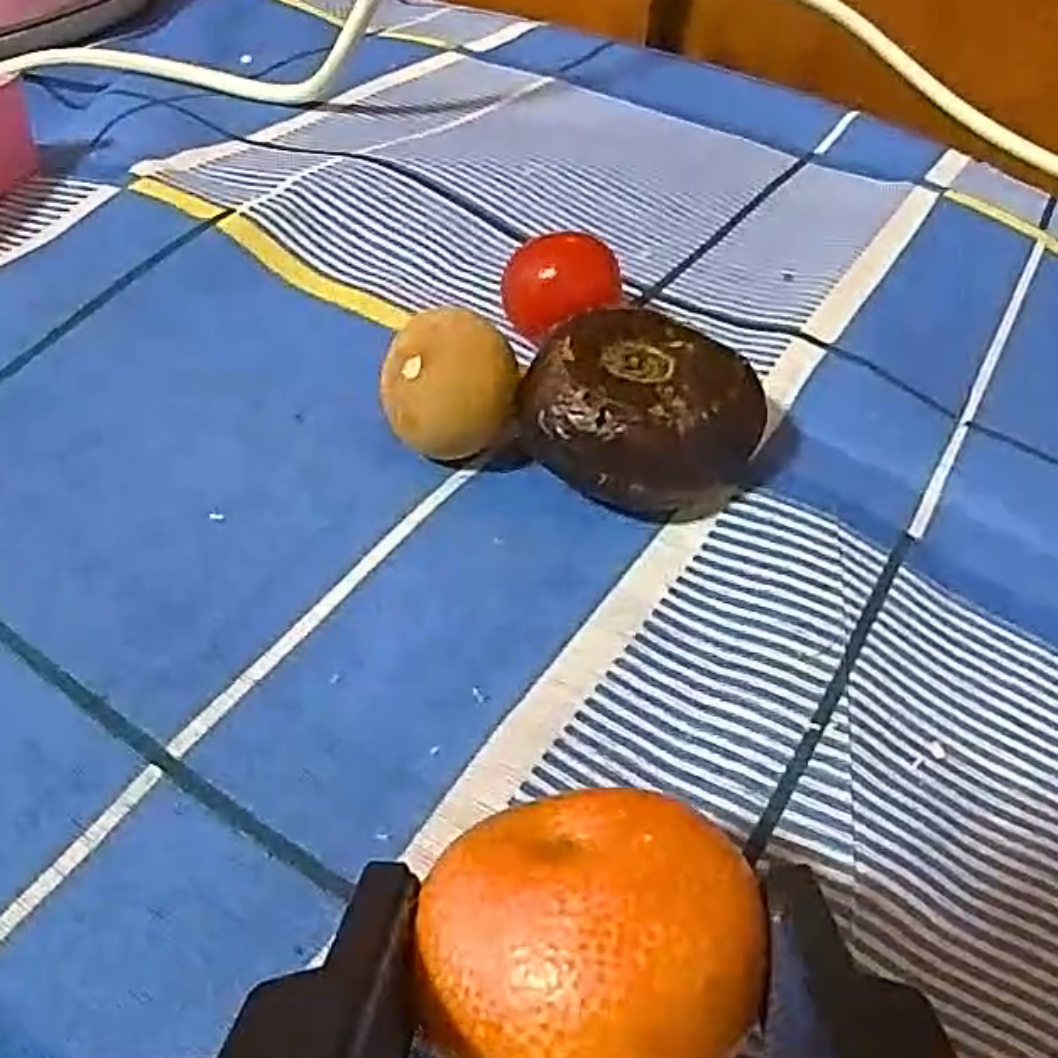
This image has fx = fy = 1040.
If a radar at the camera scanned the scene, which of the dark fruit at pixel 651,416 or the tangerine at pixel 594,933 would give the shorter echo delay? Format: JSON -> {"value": "the tangerine"}
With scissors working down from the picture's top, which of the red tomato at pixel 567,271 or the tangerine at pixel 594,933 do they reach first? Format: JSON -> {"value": "the red tomato"}
